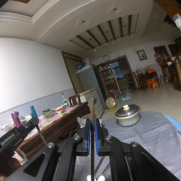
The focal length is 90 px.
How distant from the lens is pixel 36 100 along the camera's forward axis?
145.7cm

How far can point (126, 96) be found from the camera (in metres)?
3.762

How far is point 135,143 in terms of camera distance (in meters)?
0.061

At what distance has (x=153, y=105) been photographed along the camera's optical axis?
180.3 cm

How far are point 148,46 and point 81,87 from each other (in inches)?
172.42

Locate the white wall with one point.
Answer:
(13, 67)

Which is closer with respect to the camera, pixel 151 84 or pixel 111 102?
pixel 111 102

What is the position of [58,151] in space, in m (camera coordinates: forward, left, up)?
(0.057, 0.029, -0.053)

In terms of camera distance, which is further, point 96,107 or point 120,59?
point 120,59

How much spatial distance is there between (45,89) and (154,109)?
2624 mm

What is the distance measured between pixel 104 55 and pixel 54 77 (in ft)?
11.300

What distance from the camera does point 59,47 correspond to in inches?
103.64

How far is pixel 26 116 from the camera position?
111.1 centimetres

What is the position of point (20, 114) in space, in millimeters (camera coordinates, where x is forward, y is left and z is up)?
(1049, 1185, -380)

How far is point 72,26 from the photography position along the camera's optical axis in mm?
1866

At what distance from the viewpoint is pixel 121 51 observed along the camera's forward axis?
4.218 metres

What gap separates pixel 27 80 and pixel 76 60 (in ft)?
8.848

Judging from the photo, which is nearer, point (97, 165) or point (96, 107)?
point (97, 165)
